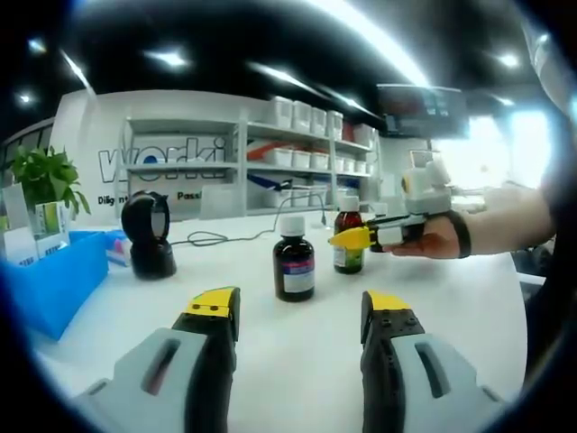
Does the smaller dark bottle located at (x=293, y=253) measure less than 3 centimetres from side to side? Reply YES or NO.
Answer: NO
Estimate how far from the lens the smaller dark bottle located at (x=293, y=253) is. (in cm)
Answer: 21.6 centimetres or so.
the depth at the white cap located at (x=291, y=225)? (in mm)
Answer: I'd say 225 millimetres.
